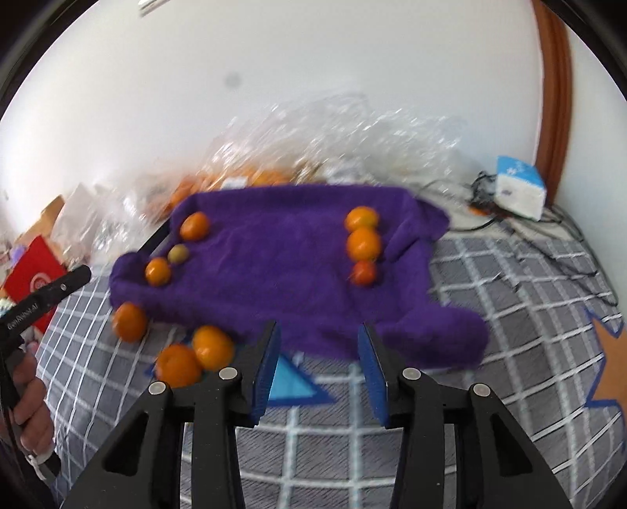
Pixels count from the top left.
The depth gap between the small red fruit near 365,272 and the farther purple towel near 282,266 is 4 cm.
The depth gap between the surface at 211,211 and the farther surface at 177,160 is 10 cm.
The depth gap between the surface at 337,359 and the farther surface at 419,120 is 11 cm.
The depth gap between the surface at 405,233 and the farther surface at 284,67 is 11 cm.
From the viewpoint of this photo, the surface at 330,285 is 21 cm away.
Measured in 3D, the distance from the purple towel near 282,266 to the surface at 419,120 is 28 cm.
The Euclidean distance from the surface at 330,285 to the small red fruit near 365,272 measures 3 cm.
